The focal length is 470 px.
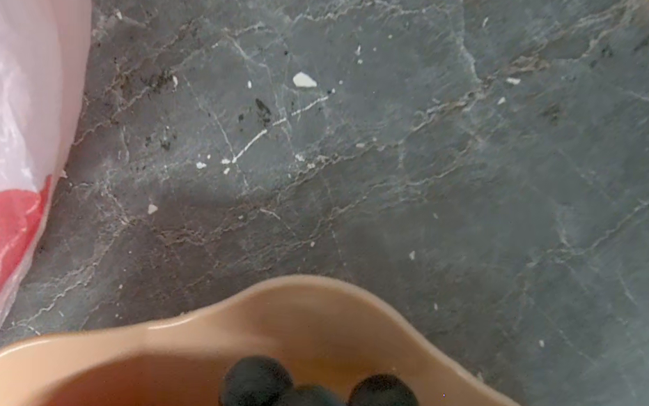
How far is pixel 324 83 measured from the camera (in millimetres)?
187

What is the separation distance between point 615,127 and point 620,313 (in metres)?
0.061

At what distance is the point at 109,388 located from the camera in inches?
5.27

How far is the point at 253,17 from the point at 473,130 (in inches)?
3.68

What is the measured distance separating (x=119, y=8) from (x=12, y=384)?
0.142m

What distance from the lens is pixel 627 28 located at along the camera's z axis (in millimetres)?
179

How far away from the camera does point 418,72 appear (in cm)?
18.4

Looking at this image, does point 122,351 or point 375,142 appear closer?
point 122,351

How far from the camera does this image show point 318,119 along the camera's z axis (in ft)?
0.611

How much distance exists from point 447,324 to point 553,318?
1.46 inches

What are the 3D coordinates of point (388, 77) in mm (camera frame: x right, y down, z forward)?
(22, -43, 185)

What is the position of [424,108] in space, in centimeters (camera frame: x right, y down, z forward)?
(3.6, -3.2, 18.3)

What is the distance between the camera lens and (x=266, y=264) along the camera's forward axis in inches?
7.28

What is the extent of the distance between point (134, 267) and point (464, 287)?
13.3 centimetres

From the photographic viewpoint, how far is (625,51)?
0.179 metres

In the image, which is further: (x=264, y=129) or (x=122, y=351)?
(x=264, y=129)

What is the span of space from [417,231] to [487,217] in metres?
0.025

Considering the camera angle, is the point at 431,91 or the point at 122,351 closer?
the point at 122,351

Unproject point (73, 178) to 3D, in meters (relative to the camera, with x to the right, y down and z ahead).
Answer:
(-0.108, -0.009, 0.194)

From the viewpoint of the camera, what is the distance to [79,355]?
12.6 cm

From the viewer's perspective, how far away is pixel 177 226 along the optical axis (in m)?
0.189
